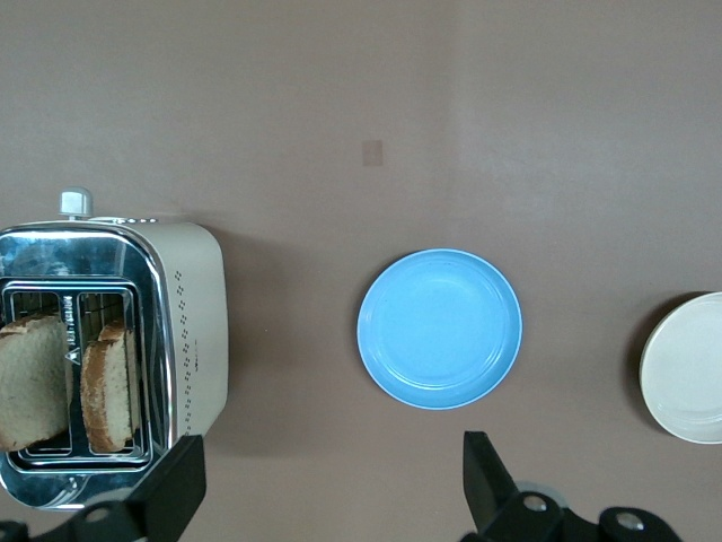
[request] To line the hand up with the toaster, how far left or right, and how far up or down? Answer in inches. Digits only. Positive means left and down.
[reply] [+6.4, -1.9]
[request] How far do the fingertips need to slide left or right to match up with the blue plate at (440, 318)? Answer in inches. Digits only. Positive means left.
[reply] -4.1
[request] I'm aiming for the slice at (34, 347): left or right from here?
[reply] left
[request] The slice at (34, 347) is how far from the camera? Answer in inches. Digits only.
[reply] 13.7
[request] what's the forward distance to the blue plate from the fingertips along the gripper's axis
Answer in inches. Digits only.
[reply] 14.8
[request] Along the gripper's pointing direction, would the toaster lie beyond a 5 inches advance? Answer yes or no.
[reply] Yes.
